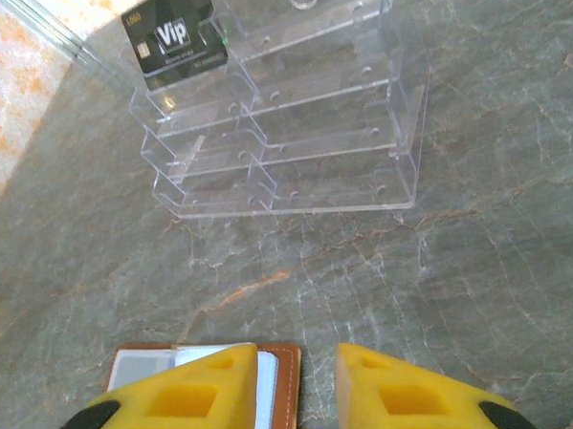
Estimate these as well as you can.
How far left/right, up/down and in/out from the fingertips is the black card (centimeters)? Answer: Left 8.2 cm, then up 7.1 cm, then forward 21.2 cm
